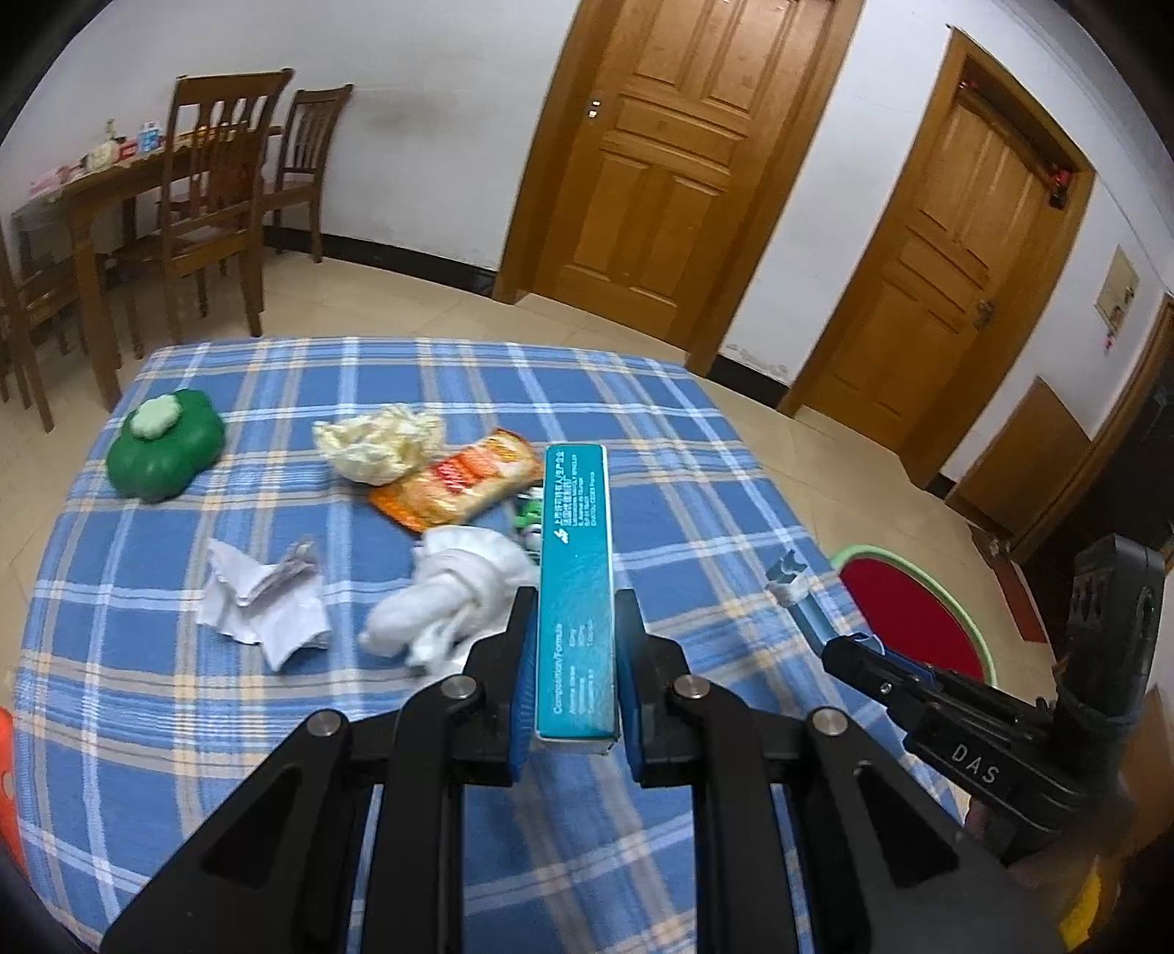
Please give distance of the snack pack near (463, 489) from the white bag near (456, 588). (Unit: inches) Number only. 3.2
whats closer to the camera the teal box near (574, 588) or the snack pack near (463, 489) teal box
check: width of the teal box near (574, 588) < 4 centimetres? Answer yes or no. Yes
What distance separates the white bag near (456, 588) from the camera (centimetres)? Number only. 17.6
